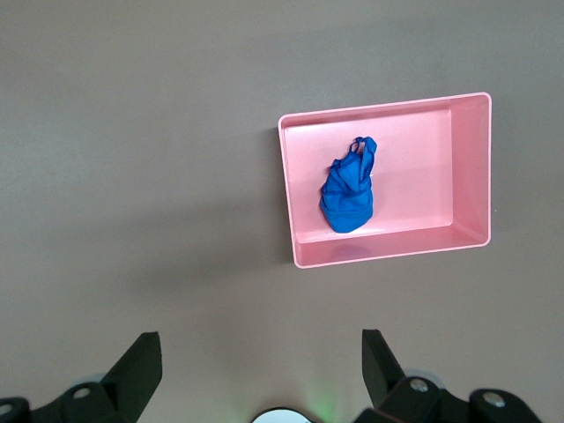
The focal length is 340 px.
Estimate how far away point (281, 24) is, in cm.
55.9
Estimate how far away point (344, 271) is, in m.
0.653
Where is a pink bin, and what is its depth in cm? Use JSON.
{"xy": [432, 166], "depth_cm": 61.4}
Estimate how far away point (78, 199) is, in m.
0.612
